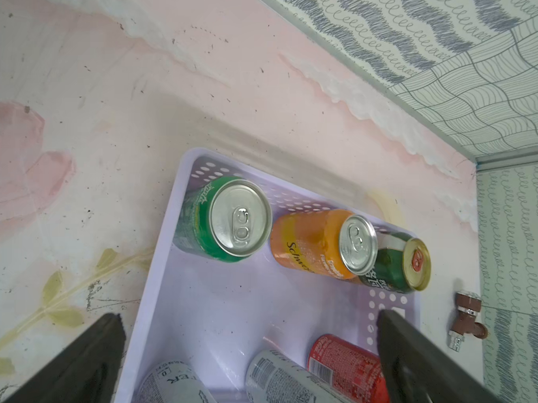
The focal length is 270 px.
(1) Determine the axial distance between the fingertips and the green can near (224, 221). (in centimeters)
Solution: 10.1
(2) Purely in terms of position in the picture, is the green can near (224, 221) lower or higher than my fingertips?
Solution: higher
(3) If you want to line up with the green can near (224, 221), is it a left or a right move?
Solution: left
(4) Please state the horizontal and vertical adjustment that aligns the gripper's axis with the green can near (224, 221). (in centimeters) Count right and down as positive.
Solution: (-1.9, 2.9)
